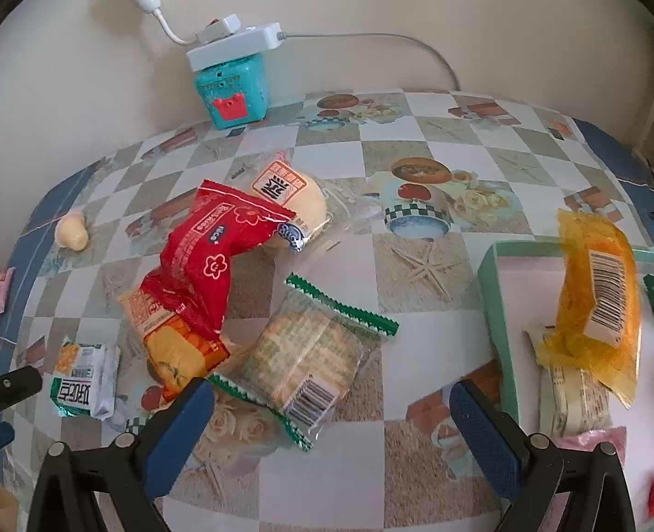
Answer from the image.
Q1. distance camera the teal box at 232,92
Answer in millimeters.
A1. approx. 284 millimeters

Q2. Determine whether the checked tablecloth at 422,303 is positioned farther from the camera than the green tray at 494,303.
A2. yep

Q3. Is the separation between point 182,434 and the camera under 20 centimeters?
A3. yep

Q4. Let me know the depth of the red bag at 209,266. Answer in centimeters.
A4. approx. 13.0 centimeters

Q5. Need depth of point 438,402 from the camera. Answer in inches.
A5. approx. 5.1 inches

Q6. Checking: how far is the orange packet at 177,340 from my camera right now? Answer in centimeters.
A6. approx. 13.2 centimeters

